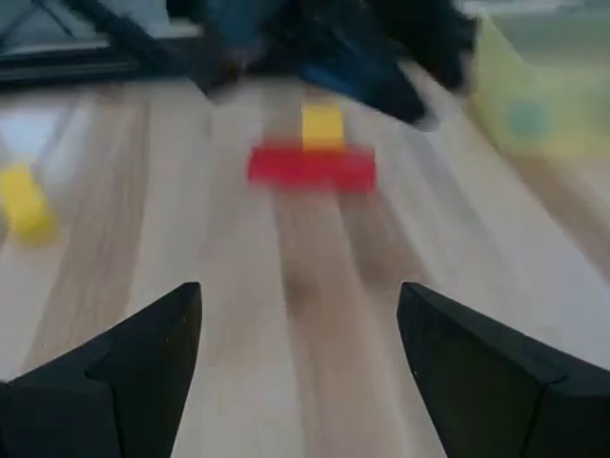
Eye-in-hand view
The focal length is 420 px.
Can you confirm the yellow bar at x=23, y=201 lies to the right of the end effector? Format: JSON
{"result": false}

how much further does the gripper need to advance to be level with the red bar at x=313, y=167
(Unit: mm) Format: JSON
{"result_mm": 194}

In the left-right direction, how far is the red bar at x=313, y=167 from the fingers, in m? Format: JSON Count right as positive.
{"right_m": 0.024}

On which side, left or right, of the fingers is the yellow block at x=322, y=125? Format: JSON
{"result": "right"}

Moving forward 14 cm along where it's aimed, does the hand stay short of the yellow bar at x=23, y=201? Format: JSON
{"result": true}

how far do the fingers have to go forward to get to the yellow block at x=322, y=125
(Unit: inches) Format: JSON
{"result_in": 8.7}

